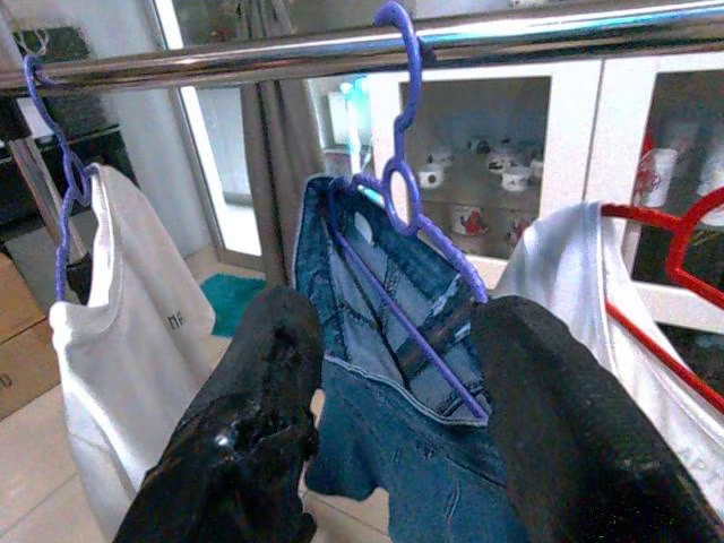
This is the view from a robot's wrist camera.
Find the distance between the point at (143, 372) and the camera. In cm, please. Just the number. 41.7
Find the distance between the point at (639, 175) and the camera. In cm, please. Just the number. 67.0
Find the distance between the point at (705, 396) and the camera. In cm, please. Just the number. 24.2
